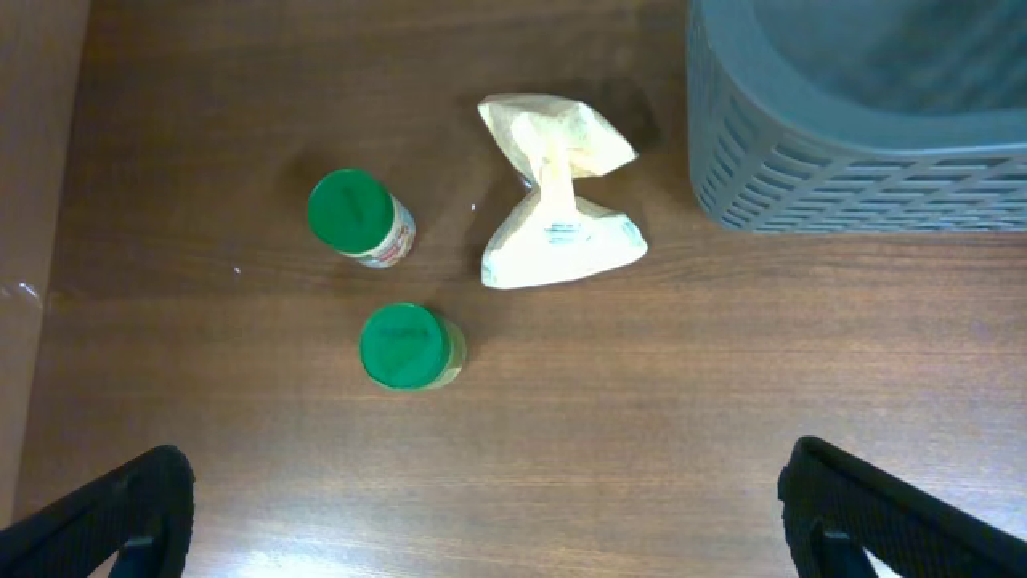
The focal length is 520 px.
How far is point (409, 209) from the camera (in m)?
0.50
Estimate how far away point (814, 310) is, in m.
0.43
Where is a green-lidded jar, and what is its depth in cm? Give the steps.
Location: (411, 342)
Opposite edges: (413, 304), (413, 389)
Apparent size = 389 − 304 = 85 px
Physical size ≈ 6.3 cm
Distance = focal length × physical size ÷ apparent size = 520 × 6.3 ÷ 85 = 38.5 cm
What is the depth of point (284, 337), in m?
0.50
